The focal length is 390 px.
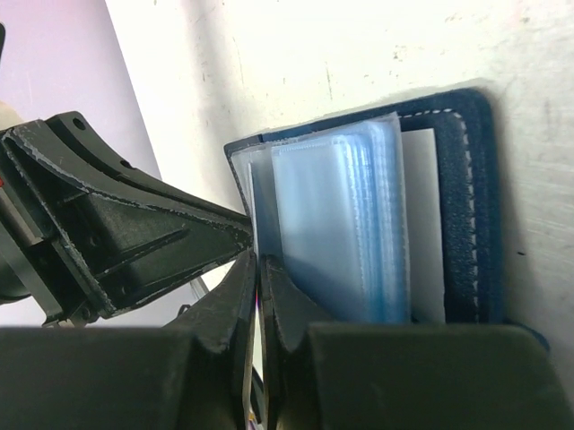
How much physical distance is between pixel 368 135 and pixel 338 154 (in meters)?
0.011

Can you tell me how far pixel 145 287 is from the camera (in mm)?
196

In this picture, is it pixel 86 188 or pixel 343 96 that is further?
pixel 86 188

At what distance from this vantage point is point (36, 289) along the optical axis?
0.174 meters

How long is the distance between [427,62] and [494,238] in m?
0.035

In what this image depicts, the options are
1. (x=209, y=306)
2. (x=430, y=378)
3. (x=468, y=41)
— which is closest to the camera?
(x=430, y=378)

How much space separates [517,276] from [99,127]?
71.1 centimetres

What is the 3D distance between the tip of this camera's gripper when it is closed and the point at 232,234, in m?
0.047

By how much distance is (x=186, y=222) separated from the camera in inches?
7.42

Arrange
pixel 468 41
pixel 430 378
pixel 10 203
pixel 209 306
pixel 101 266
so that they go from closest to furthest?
1. pixel 430 378
2. pixel 468 41
3. pixel 209 306
4. pixel 10 203
5. pixel 101 266

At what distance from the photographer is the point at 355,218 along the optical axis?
86 millimetres

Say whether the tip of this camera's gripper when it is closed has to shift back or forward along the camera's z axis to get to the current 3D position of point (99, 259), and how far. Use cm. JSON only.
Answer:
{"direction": "forward", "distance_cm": 3.6}

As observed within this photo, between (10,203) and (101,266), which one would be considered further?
(101,266)

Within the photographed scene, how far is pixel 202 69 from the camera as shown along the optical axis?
21.5 cm

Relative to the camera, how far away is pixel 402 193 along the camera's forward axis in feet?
0.260

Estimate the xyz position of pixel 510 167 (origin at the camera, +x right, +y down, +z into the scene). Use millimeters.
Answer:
(37, -8, 66)

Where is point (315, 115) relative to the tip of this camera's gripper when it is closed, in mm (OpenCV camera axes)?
(20, -48, -31)

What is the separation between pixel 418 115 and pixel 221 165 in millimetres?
184

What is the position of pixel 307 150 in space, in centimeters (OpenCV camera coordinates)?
(0.5, -1.7, 10.3)

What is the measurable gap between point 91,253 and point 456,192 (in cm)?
16.7

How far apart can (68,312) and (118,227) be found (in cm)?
4.6

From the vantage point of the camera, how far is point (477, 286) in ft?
0.246

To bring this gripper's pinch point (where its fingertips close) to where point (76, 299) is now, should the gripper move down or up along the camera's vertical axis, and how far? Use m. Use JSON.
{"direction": "down", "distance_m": 0.024}

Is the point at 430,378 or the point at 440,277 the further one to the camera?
the point at 440,277

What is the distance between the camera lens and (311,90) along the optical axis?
0.116 m

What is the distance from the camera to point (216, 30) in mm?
174

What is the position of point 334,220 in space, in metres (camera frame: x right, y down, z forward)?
(0.012, 0.001, 0.096)
